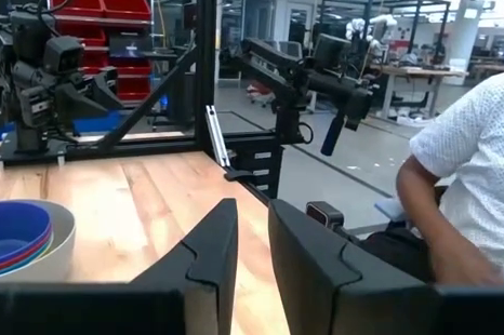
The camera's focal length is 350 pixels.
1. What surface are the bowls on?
They are on a light wooden tabletop.
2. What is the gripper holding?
The gripper isn't holding anything.
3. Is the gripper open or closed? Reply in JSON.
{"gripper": "open"}
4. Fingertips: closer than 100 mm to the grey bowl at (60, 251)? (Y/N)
N
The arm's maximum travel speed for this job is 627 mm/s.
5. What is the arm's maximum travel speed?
The arm's maximum travel speed is 627 mm/s.
